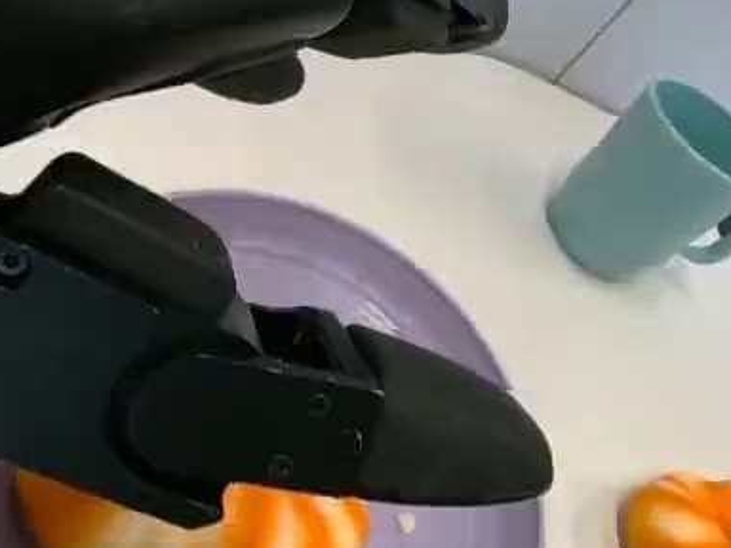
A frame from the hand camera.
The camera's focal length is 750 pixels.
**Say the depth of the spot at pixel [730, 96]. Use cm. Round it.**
53 cm

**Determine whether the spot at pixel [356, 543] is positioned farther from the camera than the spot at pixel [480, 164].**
No

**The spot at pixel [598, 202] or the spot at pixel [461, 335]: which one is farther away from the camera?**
The spot at pixel [598, 202]

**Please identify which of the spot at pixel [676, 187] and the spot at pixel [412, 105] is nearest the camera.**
The spot at pixel [676, 187]

